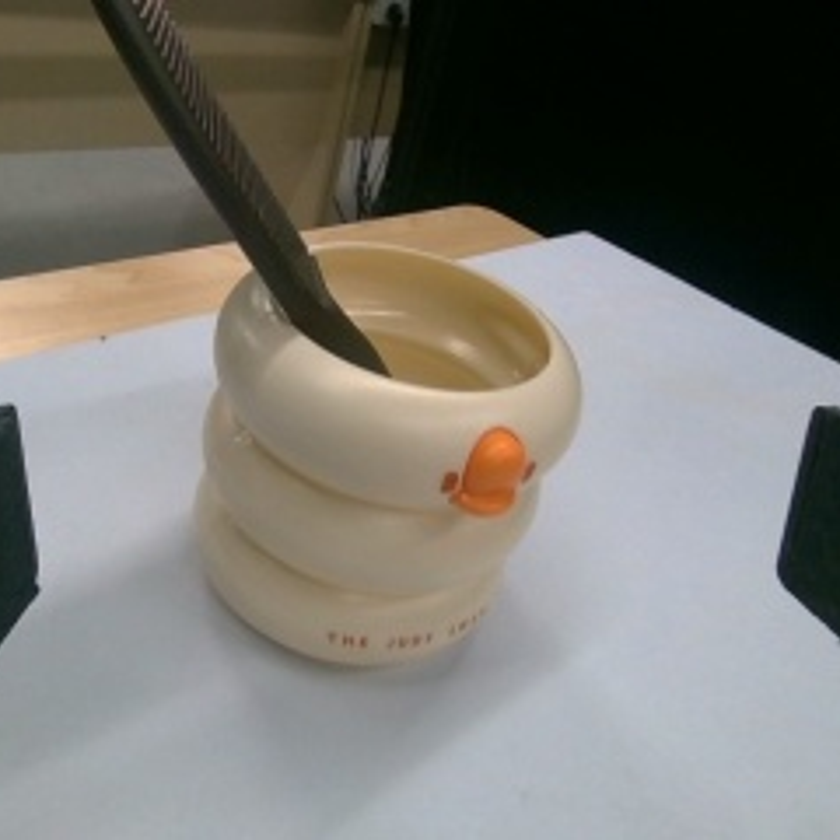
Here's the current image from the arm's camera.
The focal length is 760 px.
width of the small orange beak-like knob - 0.021 m
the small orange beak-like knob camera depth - 0.177 m
